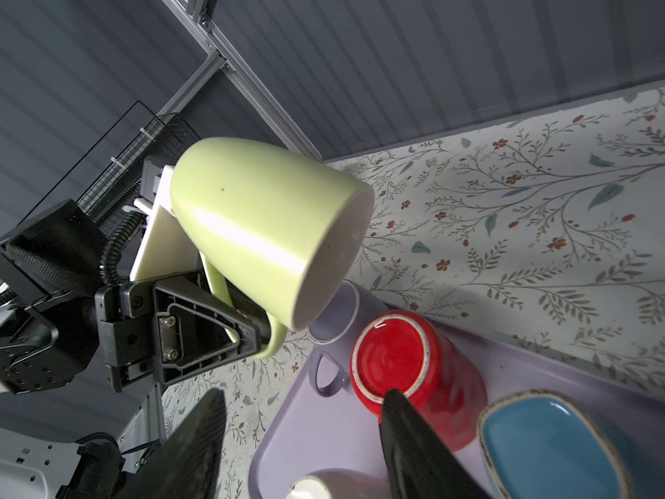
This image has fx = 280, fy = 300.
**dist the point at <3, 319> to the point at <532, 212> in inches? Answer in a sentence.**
The real-world distance between the point at <3, 319> and the point at <532, 212> is approximately 20.9 in.

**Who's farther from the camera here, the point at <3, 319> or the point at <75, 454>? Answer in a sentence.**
When the point at <3, 319> and the point at <75, 454> are compared by camera distance, the farther is the point at <75, 454>.

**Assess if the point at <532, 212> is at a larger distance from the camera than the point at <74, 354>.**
yes

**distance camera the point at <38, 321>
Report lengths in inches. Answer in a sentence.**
The camera sees the point at <38, 321> at a depth of 8.7 in.

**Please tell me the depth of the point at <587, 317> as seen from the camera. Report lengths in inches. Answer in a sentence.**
Seen from the camera, the point at <587, 317> lies at a depth of 9.8 in.

